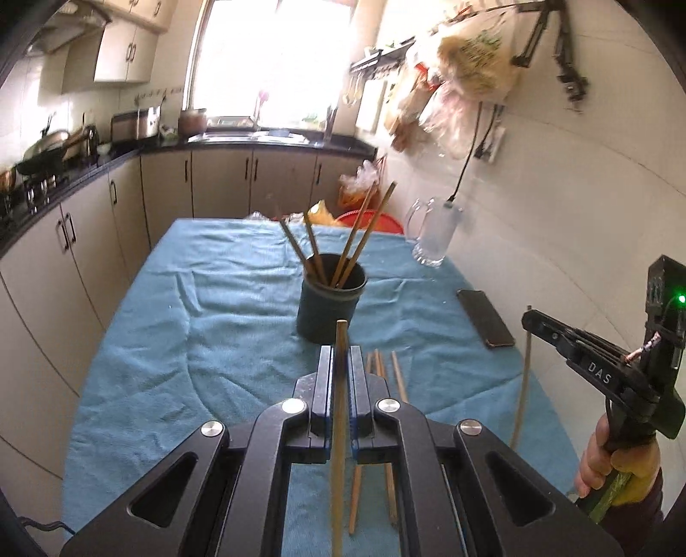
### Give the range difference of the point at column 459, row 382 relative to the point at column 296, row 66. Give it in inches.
-43.2

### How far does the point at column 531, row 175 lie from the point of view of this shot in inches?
18.9

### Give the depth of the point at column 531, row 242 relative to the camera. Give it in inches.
19.8

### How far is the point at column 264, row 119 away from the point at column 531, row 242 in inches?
76.9

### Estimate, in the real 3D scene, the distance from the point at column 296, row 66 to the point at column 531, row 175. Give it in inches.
72.7

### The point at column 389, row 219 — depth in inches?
40.9

